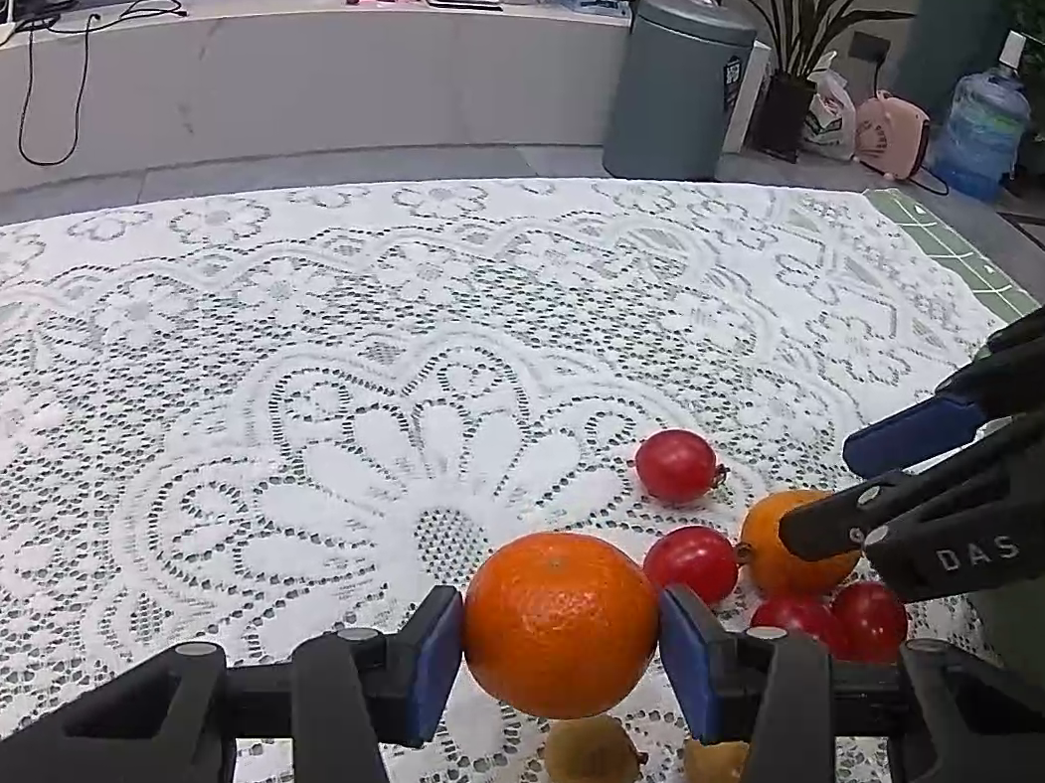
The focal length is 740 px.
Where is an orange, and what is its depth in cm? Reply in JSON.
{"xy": [562, 613], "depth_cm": 13.7}
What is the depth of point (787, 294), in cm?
44.4
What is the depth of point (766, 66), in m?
1.664
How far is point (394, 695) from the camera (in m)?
0.102
